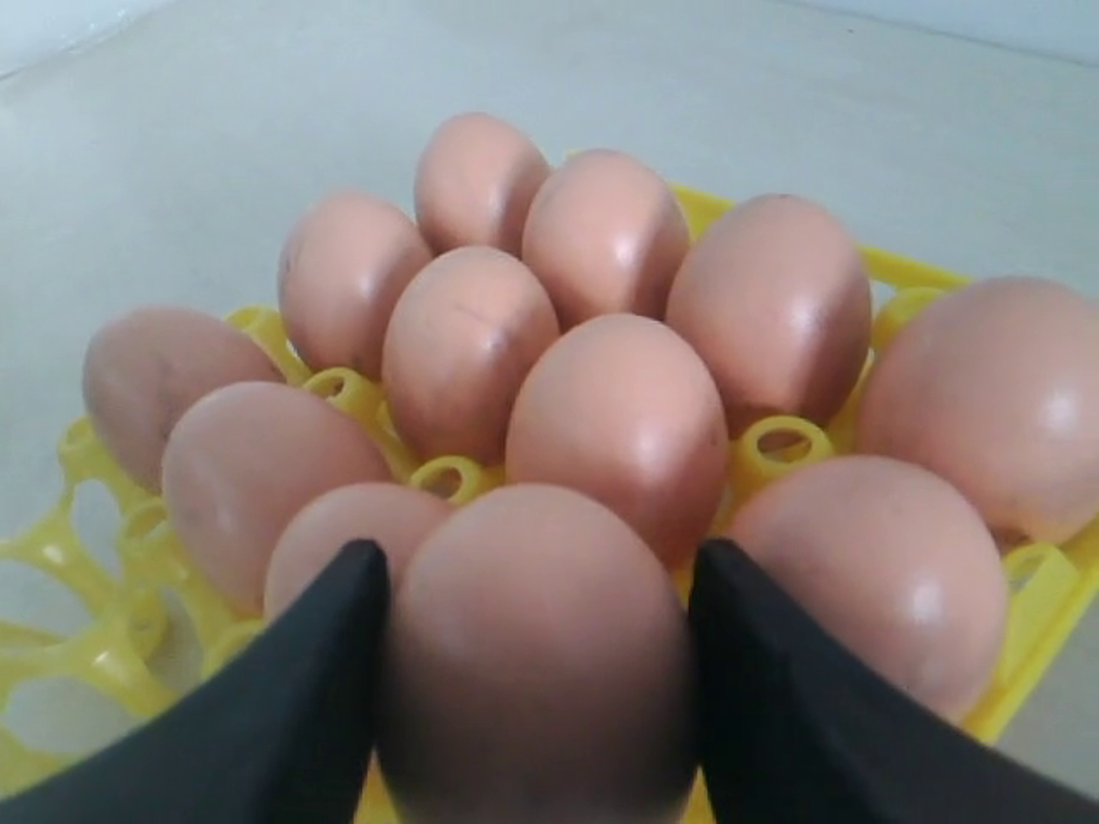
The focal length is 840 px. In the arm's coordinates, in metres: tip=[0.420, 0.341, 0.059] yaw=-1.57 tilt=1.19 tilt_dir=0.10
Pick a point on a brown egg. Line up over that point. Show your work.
Brown egg: at (536, 653)
Where the gripper would land: (543, 601)
Offset right in the picture ≈ 0.005 m
Offset up in the picture ≈ -0.020 m
Picture right, in the arm's axes = (cos(yaw), sin(yaw)) = (cos(-1.57), sin(-1.57)) = (0.001, -1.000)
Picture up, in the arm's axes = (-sin(yaw), cos(yaw)) = (1.000, 0.001)
Move = offset right · picture right + offset up · picture up = 0.005 · (0.001, -1.000) + (-0.020) · (1.000, 0.001) = (-0.020, -0.005) m
Target = tip + move = (0.420, 0.341) + (-0.020, -0.005) = (0.400, 0.336) m
Length of the move = √((-0.020)² + (-0.005)²) = 0.021 m
Lined up before the move (within 0.02 m)? 0.021 ≥ 0.02, so no
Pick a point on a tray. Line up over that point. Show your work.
Tray: at (782, 450)
Where the gripper would land: (543, 601)
Offset right in the picture ≈ 0.042 m
Offset up in the picture ≈ 0.047 m
Picture right, in the arm's axes = (cos(yaw), sin(yaw)) = (cos(-1.57), sin(-1.57)) = (0.001, -1.000)
Picture up, in the arm's axes = (-sin(yaw), cos(yaw)) = (1.000, 0.001)
Move = offset right · picture right + offset up · picture up = 0.042 · (0.001, -1.000) + 0.047 · (1.000, 0.001) = (0.047, -0.042) m
Target = tip + move = (0.420, 0.341) + (0.047, -0.042) = (0.467, 0.299) m
Length of the move = √(0.047² + (-0.042)²) = 0.063 m
Lined up before the move (within 0.02 m)? 0.063 ≥ 0.02, so no
